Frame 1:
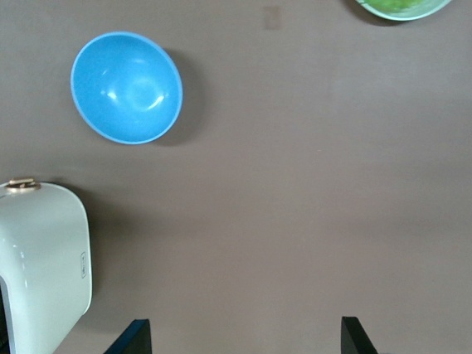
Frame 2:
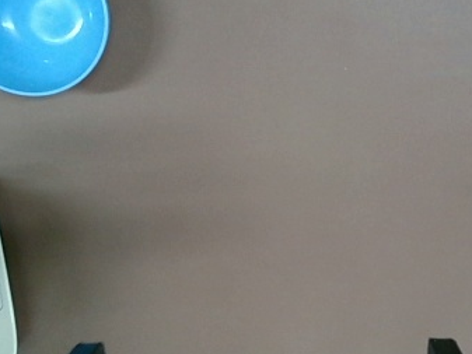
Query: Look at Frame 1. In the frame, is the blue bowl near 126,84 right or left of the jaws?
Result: left
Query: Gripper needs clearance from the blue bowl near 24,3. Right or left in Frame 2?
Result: right
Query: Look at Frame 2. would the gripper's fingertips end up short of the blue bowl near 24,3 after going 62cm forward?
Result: No.
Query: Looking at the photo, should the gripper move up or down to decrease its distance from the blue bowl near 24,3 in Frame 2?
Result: up
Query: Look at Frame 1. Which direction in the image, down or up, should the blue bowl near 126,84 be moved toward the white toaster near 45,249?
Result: down
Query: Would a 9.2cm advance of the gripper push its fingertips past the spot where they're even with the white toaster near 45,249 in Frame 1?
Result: No.
